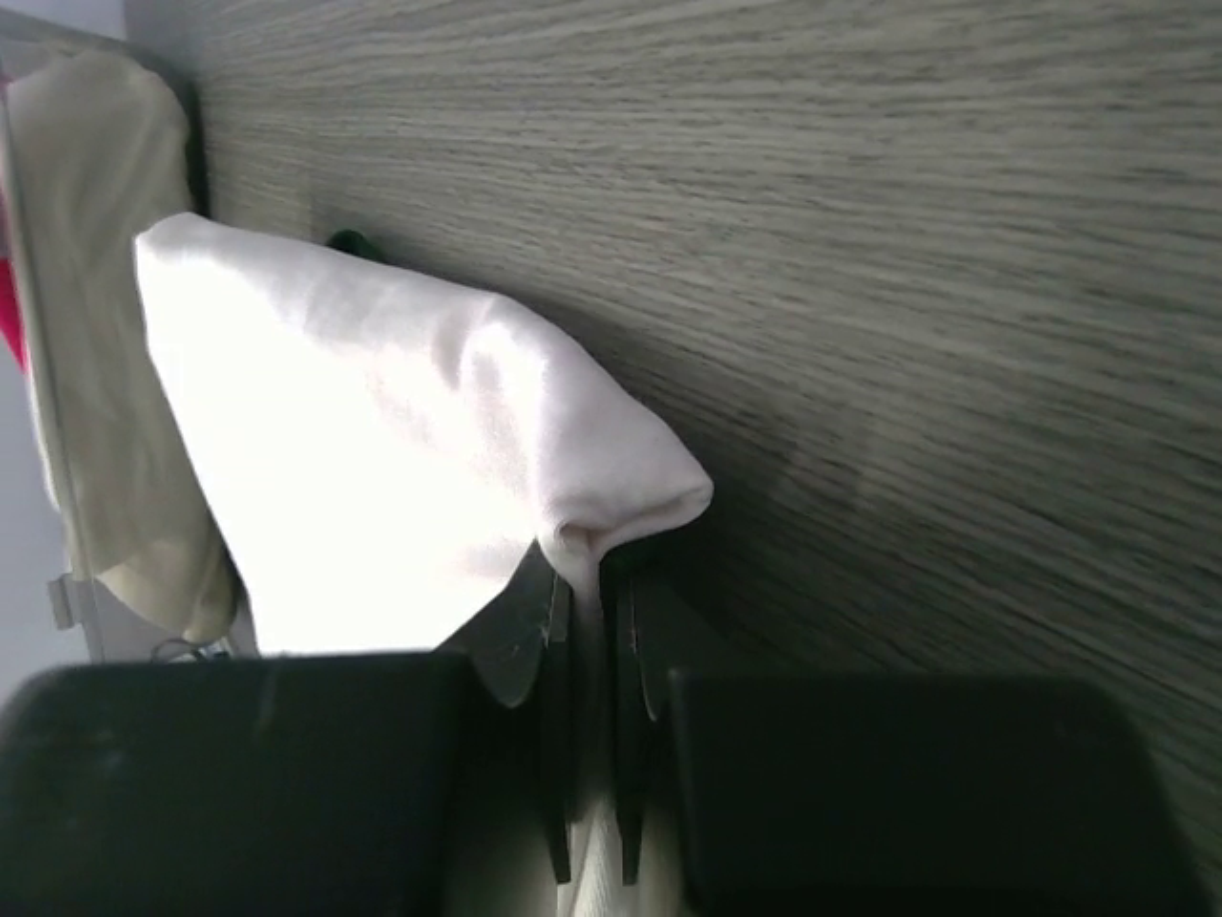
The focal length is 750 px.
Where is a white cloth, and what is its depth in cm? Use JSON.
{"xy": [96, 128], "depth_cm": 37.0}
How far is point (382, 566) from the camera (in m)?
0.197
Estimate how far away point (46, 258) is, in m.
0.365
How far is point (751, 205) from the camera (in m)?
0.118
